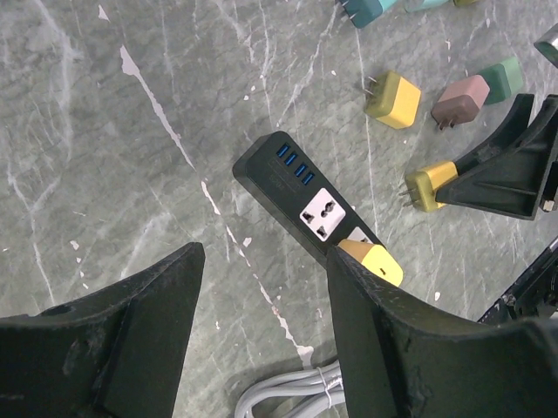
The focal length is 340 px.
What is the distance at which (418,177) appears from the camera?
34.6 cm

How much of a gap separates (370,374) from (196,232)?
0.208 meters

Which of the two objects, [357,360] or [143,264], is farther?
[143,264]

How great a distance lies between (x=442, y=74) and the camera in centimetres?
38.1

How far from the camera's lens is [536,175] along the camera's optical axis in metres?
0.288

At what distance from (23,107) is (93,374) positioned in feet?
0.745

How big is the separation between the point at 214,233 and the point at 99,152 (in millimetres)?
103

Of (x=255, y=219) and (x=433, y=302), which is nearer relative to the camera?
(x=255, y=219)

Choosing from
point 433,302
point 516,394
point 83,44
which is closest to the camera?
point 516,394

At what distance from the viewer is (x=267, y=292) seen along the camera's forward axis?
0.303m

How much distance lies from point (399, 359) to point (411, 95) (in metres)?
0.313

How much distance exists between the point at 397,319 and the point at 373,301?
1.6cm

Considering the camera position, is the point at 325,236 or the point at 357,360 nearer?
the point at 357,360

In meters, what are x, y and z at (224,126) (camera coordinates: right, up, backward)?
(-0.044, 0.069, -0.280)

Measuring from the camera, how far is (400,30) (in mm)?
353

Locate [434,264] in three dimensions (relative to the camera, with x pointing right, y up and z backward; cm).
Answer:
(17.9, -6.1, -38.8)

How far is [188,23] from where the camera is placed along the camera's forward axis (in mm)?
264

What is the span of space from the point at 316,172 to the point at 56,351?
24.5 cm

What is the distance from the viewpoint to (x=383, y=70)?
345 mm

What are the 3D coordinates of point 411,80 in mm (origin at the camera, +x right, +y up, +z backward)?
(142, 140, -362)

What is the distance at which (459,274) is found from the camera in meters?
0.407

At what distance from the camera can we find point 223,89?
278 millimetres

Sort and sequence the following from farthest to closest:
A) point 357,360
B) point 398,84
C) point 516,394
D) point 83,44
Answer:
1. point 398,84
2. point 83,44
3. point 357,360
4. point 516,394
